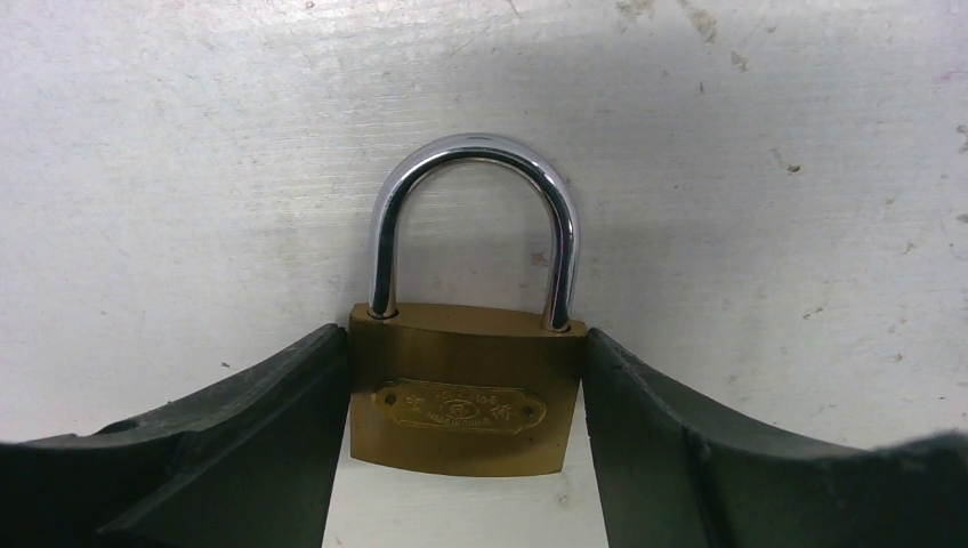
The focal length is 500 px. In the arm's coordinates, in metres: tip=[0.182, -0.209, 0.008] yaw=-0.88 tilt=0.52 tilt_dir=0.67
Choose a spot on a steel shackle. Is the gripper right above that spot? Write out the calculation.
Steel shackle: pixel (472, 147)
Spot straight below the gripper: (464, 336)
Gap right in the image ≈ 0.003 m
Gap up in the image ≈ 0.055 m
Image right, in the arm's axes = (cos(yaw), sin(yaw)) = (cos(-0.88), sin(-0.88)) = (0.637, -0.771)
Image up, in the arm's axes = (-sin(yaw), cos(yaw)) = (0.771, 0.637)
Move = gap right · image right + gap up · image up = 0.003 · (0.637, -0.771) + 0.055 · (0.771, 0.637) = (0.044, 0.033) m
New position = tip + move = (0.182, -0.209) + (0.044, 0.033) = (0.226, -0.176) m
Length of the move = √(0.044² + 0.033²) = 0.055 m
Lined up (within 0.02 m)? 0.055 ≥ 0.02, so no
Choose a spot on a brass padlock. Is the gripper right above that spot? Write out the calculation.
Brass padlock: pixel (465, 370)
Spot straight below the gripper: (464, 336)
Gap right in the image ≈ 0.000 m
Gap up in the image ≈ -0.004 m
Image right, in the arm's axes = (cos(yaw), sin(yaw)) = (cos(-0.88), sin(-0.88)) = (0.637, -0.771)
Image up, in the arm's axes = (-sin(yaw), cos(yaw)) = (0.771, 0.637)
Move = gap right · image right + gap up · image up = 0.000 · (0.637, -0.771) + (-0.004) · (0.771, 0.637) = (-0.003, -0.003) m
New position = tip + move = (0.182, -0.209) + (-0.003, -0.003) = (0.179, -0.212) m
Length of the move = √((-0.003)² + (-0.003)²) = 0.004 m
Lined up (within 0.02 m)? 0.004 < 0.02, so yes
